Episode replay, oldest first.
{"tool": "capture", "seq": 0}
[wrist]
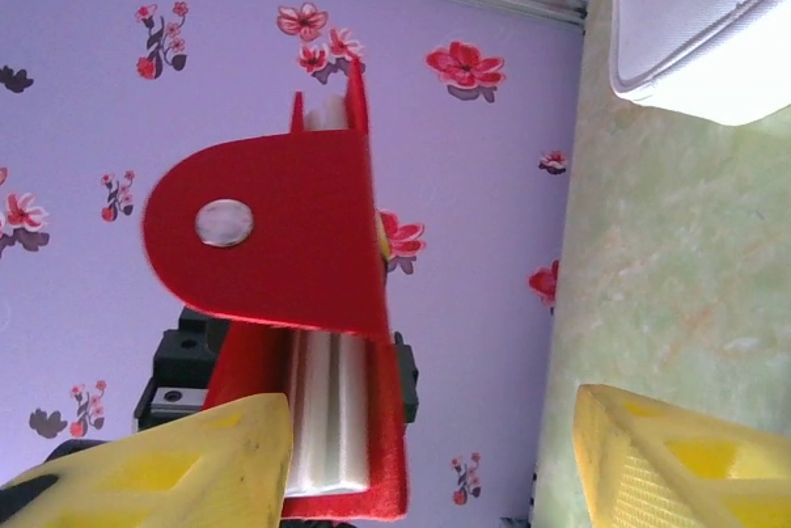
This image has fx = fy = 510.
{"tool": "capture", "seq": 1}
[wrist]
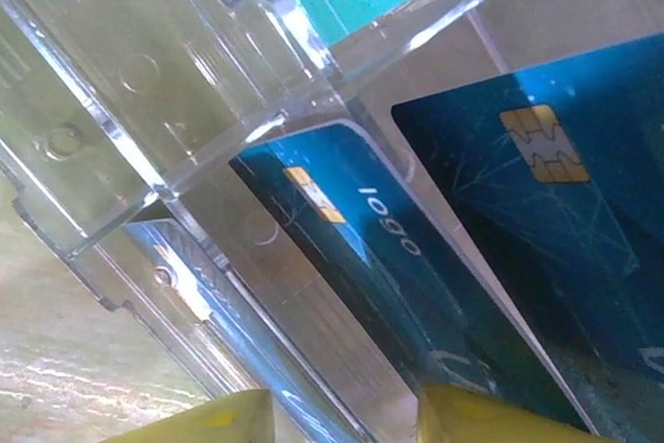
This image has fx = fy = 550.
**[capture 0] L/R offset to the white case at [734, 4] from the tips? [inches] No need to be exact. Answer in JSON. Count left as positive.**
{"left_in": -6}

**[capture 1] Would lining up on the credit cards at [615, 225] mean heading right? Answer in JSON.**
{"answer": true}

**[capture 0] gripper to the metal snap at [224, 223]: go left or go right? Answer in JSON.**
{"answer": "left"}

